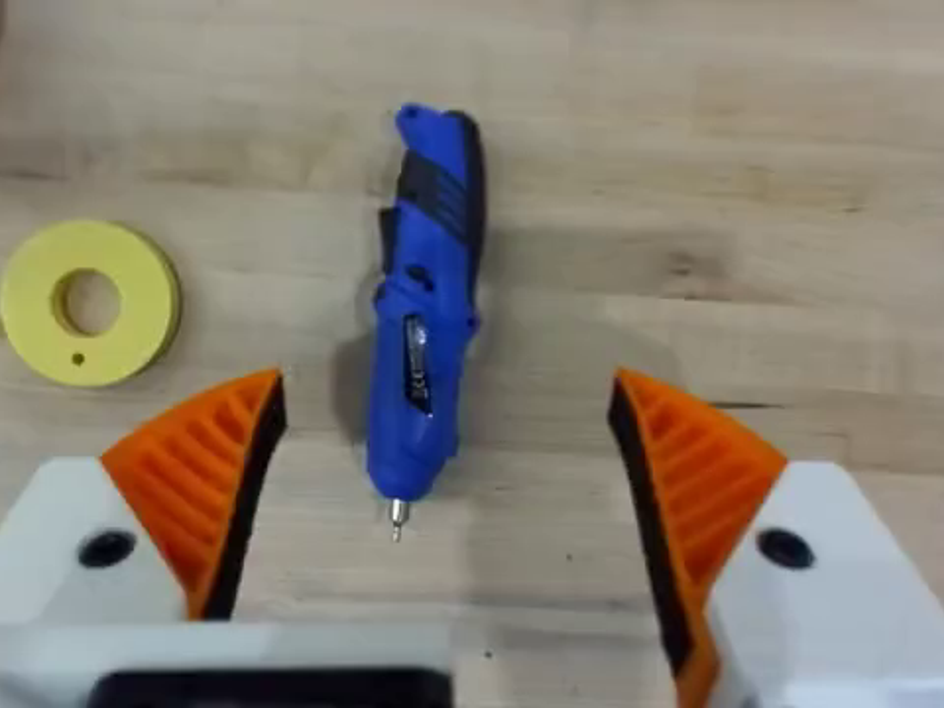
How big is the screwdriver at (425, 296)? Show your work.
True size ≈ 20.0 cm
Opposite edges: (409, 501), (441, 111)
Size in pixels = √((441 − 409)² + (501 − 111)²) = 391 px
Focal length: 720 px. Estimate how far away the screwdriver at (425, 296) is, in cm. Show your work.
Depth = focal length × true size / size in pixels = 720 × 20.0 / 391 = 36.8 cm
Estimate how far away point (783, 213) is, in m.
0.409
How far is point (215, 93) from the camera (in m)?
0.395
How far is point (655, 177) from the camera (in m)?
0.406
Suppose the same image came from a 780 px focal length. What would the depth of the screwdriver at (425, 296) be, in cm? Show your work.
Depth = focal length × true size / size in pixels = 780 × 20.0 / 391 = 39.9 cm
